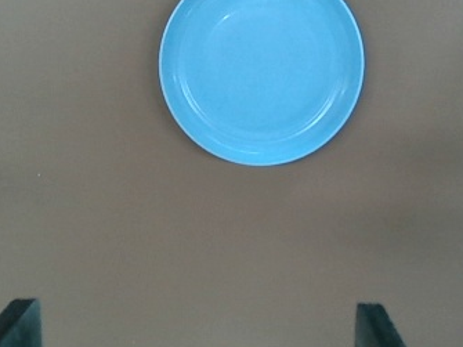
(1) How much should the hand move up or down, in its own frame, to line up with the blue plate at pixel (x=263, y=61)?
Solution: 7.6cm up
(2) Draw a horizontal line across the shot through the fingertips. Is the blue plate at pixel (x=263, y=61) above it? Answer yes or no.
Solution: yes
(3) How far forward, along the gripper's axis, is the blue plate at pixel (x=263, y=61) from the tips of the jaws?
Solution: 38.2cm
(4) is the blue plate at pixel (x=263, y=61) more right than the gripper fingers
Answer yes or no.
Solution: yes
